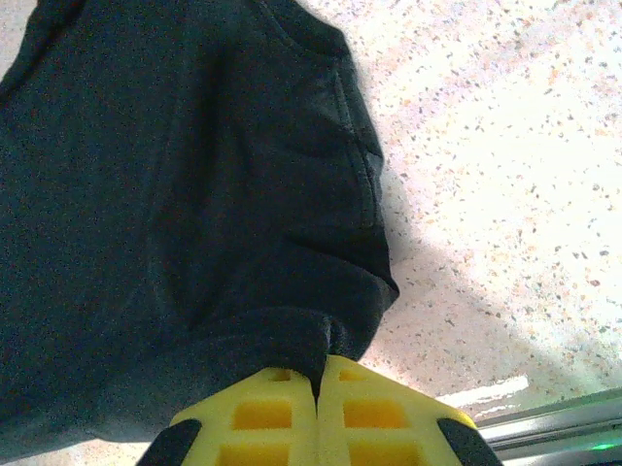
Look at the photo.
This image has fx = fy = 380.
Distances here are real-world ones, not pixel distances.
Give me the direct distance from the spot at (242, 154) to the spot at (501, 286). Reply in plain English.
Roughly 19.5 cm in a straight line.

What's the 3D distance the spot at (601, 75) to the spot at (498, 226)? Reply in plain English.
8.8 cm or so.

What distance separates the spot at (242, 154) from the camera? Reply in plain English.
Its depth is about 28.3 cm.

